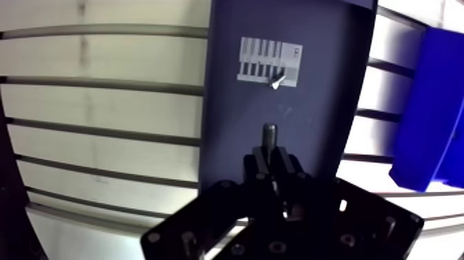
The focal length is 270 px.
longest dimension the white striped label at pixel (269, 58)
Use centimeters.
It comes to about 5.0 cm.

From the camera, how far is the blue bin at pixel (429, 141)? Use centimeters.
Close to 18.7 cm.

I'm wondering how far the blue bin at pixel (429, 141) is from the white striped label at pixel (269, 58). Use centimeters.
About 16.6 cm, straight-line.

